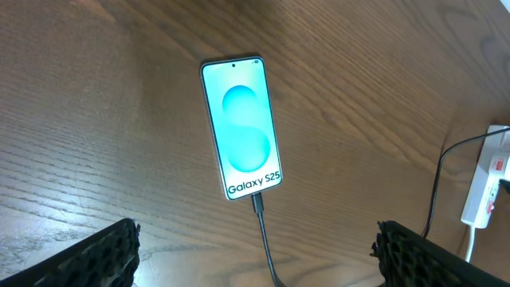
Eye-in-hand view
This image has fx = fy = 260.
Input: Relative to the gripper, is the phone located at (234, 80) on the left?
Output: Yes
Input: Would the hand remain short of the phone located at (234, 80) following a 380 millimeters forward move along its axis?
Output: No
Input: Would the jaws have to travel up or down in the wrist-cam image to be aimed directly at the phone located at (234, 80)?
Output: Up
